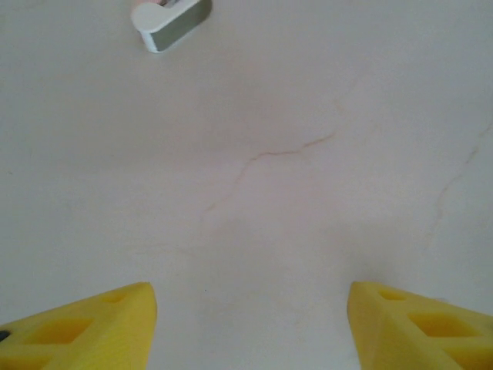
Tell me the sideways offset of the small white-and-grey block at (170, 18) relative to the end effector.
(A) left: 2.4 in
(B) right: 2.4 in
A
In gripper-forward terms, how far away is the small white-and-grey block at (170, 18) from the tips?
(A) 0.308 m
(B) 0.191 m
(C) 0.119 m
B
